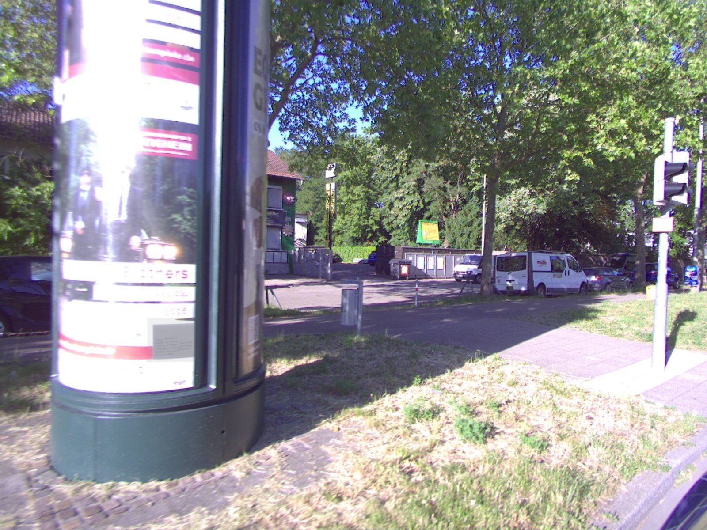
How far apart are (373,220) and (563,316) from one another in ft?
135

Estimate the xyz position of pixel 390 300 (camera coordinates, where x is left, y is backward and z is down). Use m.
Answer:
(-1.43, -16.84, 1.30)

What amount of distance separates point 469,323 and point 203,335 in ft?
17.5

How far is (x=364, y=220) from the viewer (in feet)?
175

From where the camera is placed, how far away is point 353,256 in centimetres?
5457

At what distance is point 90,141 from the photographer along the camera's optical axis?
2.82m

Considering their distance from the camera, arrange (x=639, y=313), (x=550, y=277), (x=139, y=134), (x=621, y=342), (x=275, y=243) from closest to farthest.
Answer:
(x=139, y=134)
(x=621, y=342)
(x=639, y=313)
(x=550, y=277)
(x=275, y=243)

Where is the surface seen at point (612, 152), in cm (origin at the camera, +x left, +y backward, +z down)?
(-654, -1092, -275)

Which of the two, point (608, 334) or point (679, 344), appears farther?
point (608, 334)

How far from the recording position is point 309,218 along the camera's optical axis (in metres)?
70.7

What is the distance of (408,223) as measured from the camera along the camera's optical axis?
48194 mm

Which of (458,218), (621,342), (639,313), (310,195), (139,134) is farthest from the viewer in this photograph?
(310,195)

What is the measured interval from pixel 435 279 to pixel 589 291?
12583 millimetres

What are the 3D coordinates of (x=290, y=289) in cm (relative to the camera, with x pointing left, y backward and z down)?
(306, -2143, 112)

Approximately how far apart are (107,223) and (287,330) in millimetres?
5636

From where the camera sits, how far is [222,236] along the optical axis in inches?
118

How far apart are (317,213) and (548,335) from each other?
60175 mm

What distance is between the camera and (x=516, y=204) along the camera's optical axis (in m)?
34.3

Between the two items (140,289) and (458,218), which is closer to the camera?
(140,289)

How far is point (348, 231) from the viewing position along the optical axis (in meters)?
53.8

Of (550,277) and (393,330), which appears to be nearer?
(393,330)

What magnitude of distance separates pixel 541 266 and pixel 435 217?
2866cm

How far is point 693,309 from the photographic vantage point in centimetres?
1164
